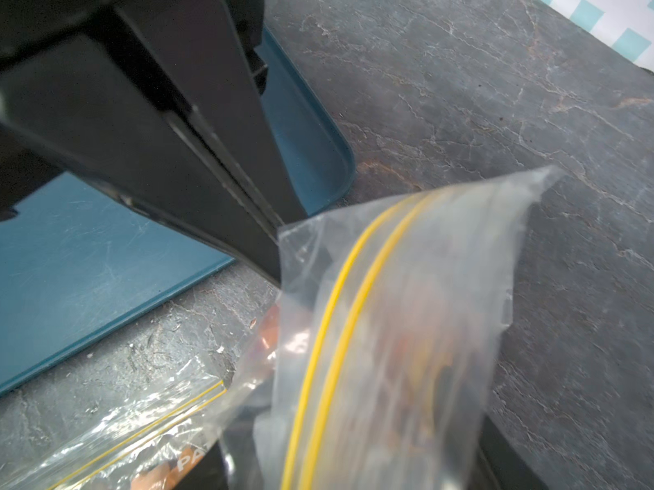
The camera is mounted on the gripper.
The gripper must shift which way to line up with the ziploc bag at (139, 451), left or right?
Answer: Hmm, left.
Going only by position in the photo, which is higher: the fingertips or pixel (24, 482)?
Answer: In the photo, the fingertips appear higher than pixel (24, 482).
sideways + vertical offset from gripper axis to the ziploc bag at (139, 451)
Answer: It's 12.8 cm left and 9.0 cm down in the gripper's frame.
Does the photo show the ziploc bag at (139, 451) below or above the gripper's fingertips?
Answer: In the photo, the ziploc bag at (139, 451) is below the gripper's fingertips.
